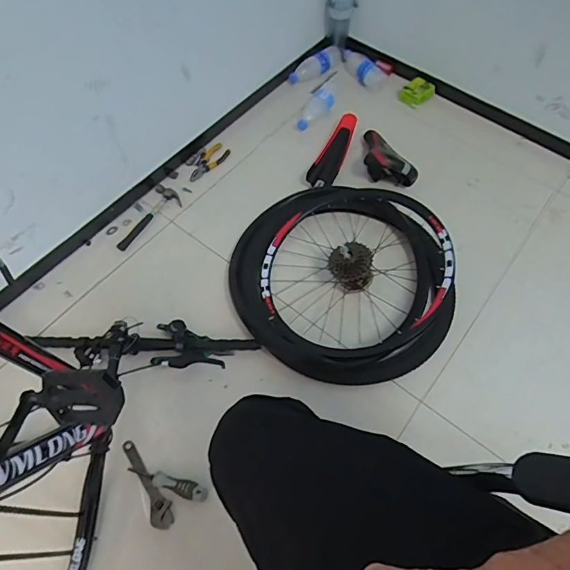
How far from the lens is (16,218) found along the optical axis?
39.29 inches

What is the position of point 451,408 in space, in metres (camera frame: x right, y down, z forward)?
(0.379, 0.281, 1.039)

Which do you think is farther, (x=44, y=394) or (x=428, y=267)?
(x=428, y=267)

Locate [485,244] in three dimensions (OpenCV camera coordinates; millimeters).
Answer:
(583, -118, 1327)

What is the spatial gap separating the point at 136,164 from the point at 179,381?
1.956 feet

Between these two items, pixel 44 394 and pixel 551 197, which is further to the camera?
pixel 551 197

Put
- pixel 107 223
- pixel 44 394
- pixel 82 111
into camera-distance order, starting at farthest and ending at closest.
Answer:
pixel 107 223 > pixel 82 111 > pixel 44 394

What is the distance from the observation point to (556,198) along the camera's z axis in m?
1.261

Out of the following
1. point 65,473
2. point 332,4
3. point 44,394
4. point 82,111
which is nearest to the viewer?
point 44,394

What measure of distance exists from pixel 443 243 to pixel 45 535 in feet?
3.388

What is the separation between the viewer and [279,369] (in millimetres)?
1045

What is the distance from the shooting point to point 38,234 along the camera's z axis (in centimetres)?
106.2

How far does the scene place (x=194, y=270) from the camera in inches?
46.48

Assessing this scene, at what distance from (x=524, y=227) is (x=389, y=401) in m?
0.655

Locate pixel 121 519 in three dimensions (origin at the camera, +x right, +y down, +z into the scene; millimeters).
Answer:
(-320, 458, 892)

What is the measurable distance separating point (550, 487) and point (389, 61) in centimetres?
134.3

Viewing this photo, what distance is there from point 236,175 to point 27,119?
544mm

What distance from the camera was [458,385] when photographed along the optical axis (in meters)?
1.076

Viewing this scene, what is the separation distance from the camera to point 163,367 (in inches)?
40.44

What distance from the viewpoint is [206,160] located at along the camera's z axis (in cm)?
133.4

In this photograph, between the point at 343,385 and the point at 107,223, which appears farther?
the point at 107,223

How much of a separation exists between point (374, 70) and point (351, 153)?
317mm

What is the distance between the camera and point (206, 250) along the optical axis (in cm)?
120.8
